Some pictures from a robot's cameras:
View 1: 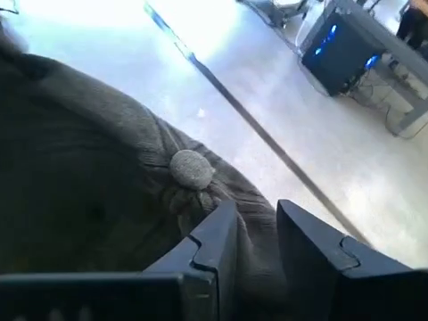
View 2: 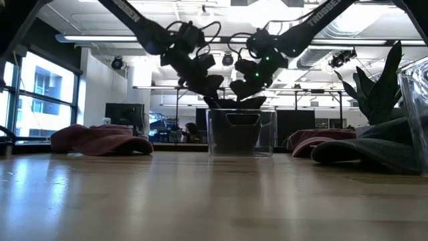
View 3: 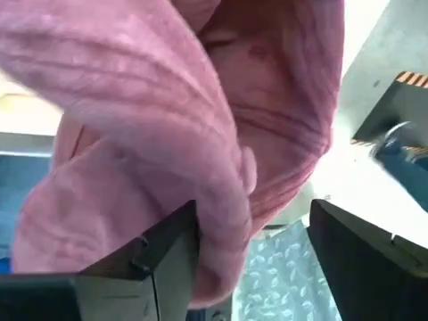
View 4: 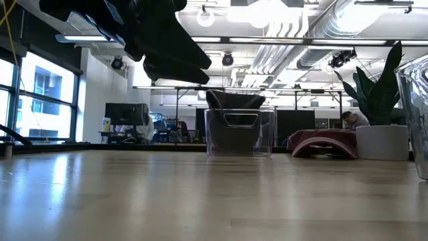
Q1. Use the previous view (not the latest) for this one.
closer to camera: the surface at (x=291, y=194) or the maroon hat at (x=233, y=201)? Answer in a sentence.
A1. Measured from the camera, the closer of the surface at (x=291, y=194) and the maroon hat at (x=233, y=201) is the maroon hat at (x=233, y=201).

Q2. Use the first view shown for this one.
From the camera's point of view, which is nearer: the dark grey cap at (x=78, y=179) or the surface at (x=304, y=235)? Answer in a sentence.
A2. Out of the dark grey cap at (x=78, y=179) and the surface at (x=304, y=235), closest to the camera is the surface at (x=304, y=235).

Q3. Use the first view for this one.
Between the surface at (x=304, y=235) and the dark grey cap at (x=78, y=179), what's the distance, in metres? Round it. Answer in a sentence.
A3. The surface at (x=304, y=235) and the dark grey cap at (x=78, y=179) are 0.1 metres apart.

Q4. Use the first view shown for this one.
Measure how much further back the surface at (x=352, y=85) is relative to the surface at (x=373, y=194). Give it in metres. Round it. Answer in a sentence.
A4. The camera's distance to the surface at (x=352, y=85) is greater than its distance to the surface at (x=373, y=194) by 0.5 metres.

